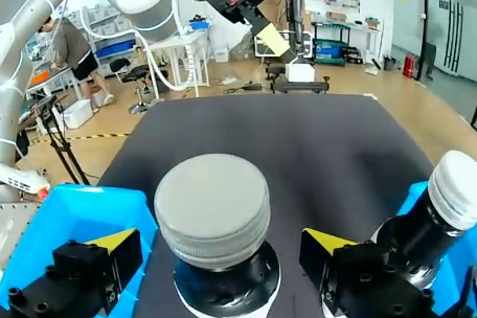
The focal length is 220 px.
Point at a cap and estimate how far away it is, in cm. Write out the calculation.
Position in the image: (211, 199)
Edge pixels: (159, 225), (269, 197)
Size in pixels = sqrt((269 - 159)^2 + (225 - 197)^2) = 114 px
Actual size: about 3.7 cm
Distance from the camera = focal length * actual size / size in pixels = 220 * 3.7 / 114 = 7.1 cm
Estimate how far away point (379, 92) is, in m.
2.35
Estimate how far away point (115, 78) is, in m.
3.64
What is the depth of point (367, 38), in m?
3.34
